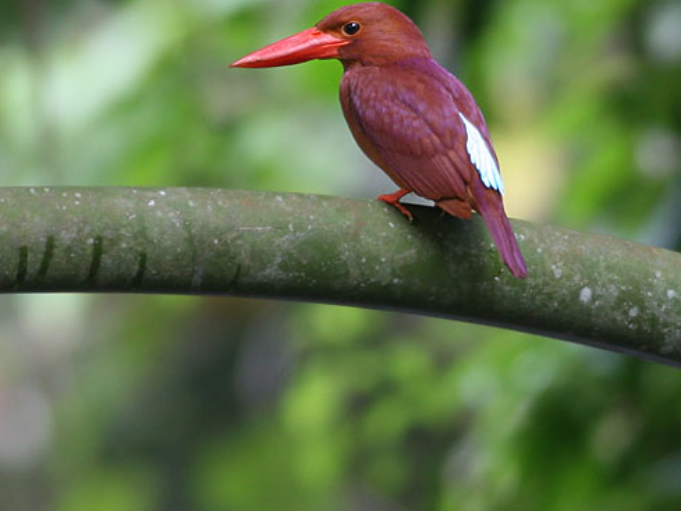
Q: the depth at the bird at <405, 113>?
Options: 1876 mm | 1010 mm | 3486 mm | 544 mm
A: 1010 mm
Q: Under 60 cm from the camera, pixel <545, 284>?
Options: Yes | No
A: No
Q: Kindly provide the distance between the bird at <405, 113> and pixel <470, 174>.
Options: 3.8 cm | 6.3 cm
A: 6.3 cm
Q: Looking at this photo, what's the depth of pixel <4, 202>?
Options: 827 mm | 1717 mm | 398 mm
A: 827 mm
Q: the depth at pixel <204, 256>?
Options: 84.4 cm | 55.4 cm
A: 84.4 cm
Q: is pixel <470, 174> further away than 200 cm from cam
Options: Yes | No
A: No
